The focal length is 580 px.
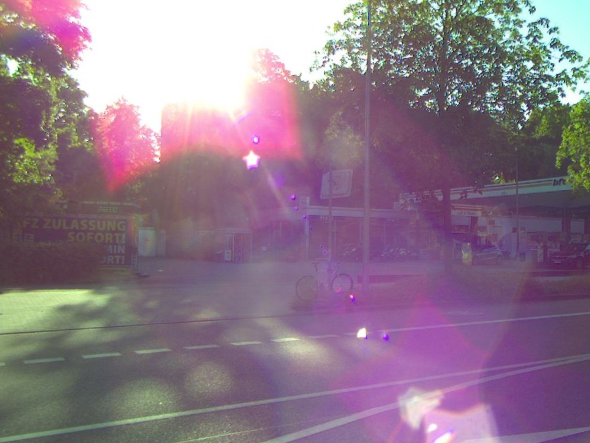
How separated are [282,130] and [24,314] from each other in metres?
51.6

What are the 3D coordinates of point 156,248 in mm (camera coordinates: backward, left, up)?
(-52798, 12531, -2377)

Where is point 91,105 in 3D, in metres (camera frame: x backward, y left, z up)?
(-81.03, 27.99, 15.30)

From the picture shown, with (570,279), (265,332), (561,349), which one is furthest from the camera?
(570,279)

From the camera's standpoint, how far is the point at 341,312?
39.8ft

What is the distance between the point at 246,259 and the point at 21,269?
58.7ft

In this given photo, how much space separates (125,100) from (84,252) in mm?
32526

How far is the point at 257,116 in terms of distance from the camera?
63.3 metres

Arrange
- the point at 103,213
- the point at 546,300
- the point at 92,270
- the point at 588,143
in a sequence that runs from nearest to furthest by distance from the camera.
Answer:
the point at 546,300 < the point at 588,143 < the point at 92,270 < the point at 103,213

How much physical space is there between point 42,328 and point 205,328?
2.78 metres

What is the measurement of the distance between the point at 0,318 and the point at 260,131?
48853 mm

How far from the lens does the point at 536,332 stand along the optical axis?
932 centimetres

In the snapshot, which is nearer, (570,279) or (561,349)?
(561,349)

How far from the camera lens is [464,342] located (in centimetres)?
835

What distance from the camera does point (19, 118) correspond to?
19.3 meters

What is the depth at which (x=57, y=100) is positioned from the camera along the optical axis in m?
21.3

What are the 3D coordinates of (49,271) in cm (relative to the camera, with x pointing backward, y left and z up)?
(-2326, 971, -192)

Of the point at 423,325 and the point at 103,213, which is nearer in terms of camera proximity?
the point at 423,325

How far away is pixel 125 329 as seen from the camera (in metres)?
9.69

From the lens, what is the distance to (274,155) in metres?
59.1

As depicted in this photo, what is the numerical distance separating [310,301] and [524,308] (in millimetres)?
4879

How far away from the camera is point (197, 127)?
5634 centimetres
